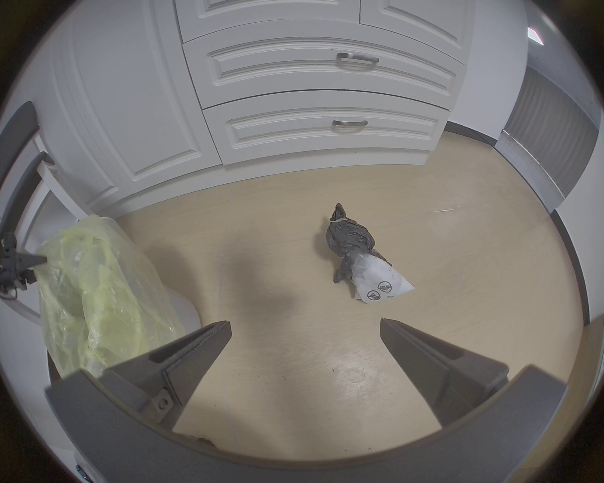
depth reading for the spot at (249, 330)	29.1 centimeters
deeper object, the spot at (181, 272) vs the spot at (395, 342)	the spot at (181, 272)
the spot at (170, 158) observed depth	38.7 centimeters
the spot at (172, 173)-the spot at (360, 227) closer to camera	the spot at (360, 227)
depth of the spot at (312, 218)	43.0 centimeters
straight-line distance the spot at (181, 272) to the spot at (170, 158)	35.4 centimeters
the spot at (395, 342)–the spot at (172, 173) distance	66.3 centimeters
